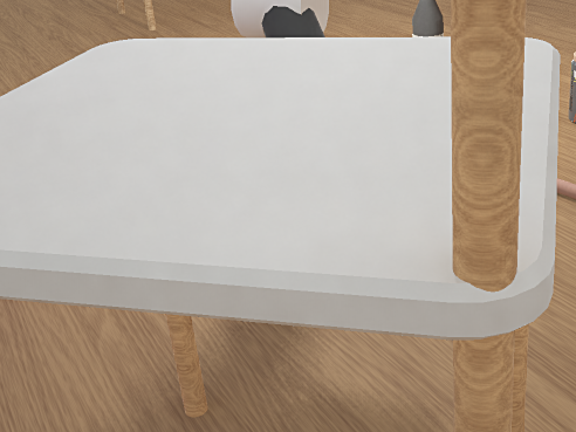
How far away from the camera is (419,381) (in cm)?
98.7

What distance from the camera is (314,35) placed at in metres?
1.118

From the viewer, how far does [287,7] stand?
114.0 centimetres

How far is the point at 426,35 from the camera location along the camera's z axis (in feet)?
6.199

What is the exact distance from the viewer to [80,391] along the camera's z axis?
3.428 ft

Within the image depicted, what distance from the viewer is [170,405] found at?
999mm

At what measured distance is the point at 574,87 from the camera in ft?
5.461

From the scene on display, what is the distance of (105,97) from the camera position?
623 mm

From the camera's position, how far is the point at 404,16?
272.7 cm
